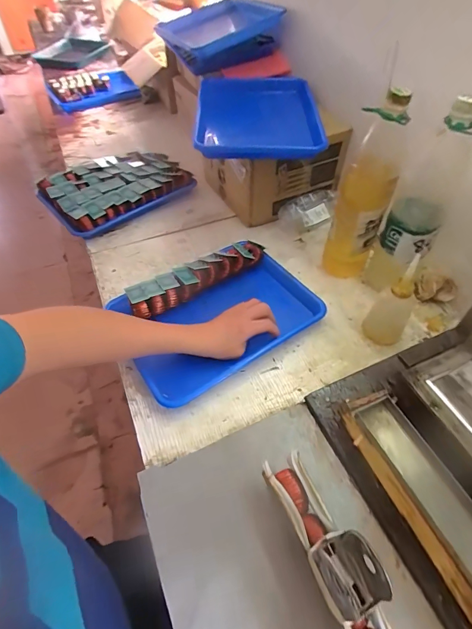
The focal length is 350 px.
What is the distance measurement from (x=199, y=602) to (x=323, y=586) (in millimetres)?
141

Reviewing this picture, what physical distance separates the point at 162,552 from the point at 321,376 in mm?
325

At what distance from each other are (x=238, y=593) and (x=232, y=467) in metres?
0.129

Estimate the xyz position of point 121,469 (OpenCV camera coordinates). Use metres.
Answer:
(-0.383, 0.520, 1.167)

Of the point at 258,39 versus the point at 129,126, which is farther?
the point at 129,126

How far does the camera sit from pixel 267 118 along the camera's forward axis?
772 millimetres

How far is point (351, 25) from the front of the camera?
2.705ft

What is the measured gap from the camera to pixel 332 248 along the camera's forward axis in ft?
2.225

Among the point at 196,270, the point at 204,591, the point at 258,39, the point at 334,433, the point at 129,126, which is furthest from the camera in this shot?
the point at 129,126

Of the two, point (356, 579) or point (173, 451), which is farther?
point (173, 451)

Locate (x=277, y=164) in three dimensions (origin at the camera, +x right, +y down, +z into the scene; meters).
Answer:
(0.087, -0.311, 0.722)

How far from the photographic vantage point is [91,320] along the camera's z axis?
0.464 m

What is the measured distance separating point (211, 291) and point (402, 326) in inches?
13.65

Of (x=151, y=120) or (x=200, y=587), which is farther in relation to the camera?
(x=151, y=120)

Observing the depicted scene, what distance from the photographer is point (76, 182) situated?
33.09 inches

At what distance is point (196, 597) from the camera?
37.3cm

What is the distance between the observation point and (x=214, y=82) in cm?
81.9

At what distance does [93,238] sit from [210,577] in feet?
2.231

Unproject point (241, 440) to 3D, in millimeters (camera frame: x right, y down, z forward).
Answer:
(7, 174, 480)

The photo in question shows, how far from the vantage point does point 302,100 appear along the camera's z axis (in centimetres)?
78.9

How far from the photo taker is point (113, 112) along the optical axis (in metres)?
1.282

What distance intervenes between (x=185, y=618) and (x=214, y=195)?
81.6 cm

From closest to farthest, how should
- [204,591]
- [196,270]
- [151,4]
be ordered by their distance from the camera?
[204,591] < [196,270] < [151,4]
